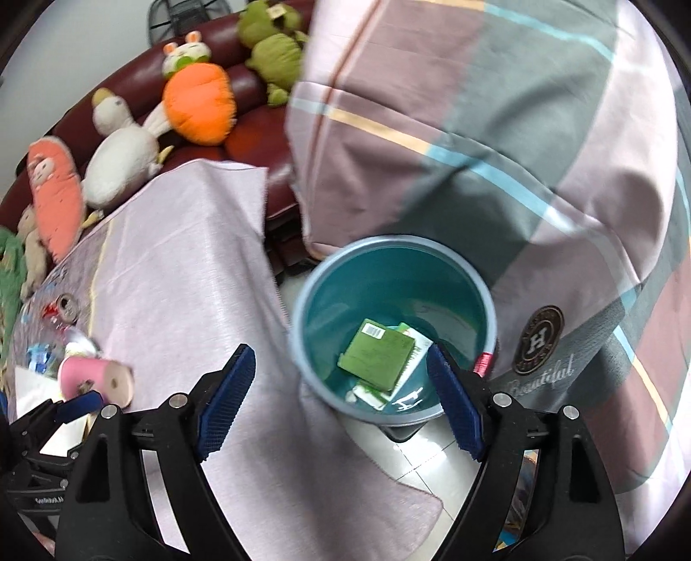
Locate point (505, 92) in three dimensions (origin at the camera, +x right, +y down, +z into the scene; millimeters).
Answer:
(154, -176, 169)

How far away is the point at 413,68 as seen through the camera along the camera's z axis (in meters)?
0.224

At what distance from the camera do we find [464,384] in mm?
79

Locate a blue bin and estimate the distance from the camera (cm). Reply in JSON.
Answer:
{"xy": [389, 276], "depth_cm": 39.4}

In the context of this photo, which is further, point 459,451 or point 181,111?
point 181,111

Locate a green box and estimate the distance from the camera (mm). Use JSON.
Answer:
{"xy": [378, 356], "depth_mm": 417}

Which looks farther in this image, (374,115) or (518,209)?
(374,115)

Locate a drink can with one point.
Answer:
(65, 307)

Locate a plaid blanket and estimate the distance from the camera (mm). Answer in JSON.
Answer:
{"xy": [475, 130], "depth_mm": 199}

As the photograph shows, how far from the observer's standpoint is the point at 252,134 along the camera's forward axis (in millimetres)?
651

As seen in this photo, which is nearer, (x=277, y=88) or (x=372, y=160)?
(x=372, y=160)

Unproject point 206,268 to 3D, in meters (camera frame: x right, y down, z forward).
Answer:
(-0.160, -0.012, 0.283)

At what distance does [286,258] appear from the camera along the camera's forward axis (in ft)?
2.357

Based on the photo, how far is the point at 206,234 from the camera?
0.316 metres

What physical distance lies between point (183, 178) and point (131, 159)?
0.294m

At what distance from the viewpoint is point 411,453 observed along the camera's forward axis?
53.4 cm

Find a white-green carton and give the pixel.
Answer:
(417,341)

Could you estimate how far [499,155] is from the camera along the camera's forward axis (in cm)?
19.6

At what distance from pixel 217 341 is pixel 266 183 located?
38.9 centimetres

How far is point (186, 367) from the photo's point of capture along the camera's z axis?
0.219m

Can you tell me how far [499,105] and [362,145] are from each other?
16.6cm
